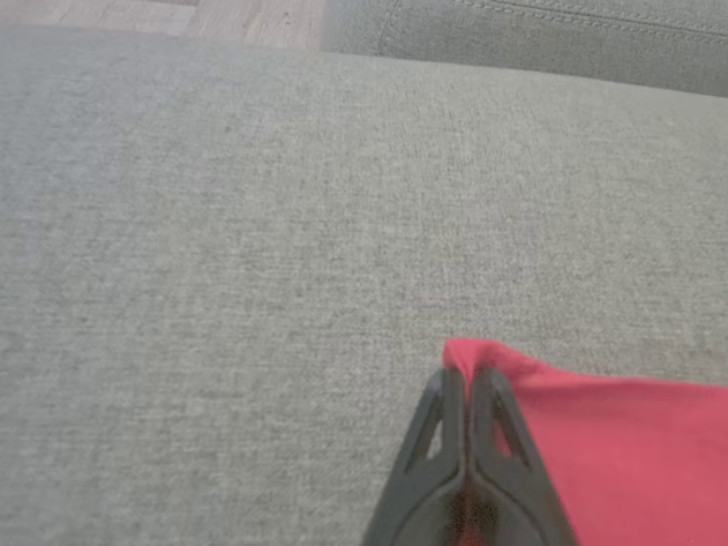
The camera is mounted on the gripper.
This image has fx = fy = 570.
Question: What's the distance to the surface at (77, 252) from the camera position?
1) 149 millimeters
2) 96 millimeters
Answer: 1

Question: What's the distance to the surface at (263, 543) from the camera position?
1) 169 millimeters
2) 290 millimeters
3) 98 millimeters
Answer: 3

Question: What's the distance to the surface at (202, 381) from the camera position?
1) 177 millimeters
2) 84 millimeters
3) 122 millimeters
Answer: 3

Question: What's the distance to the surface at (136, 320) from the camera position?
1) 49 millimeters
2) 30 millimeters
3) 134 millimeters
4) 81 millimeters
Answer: 3

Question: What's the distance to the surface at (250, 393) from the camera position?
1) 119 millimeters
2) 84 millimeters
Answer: 1

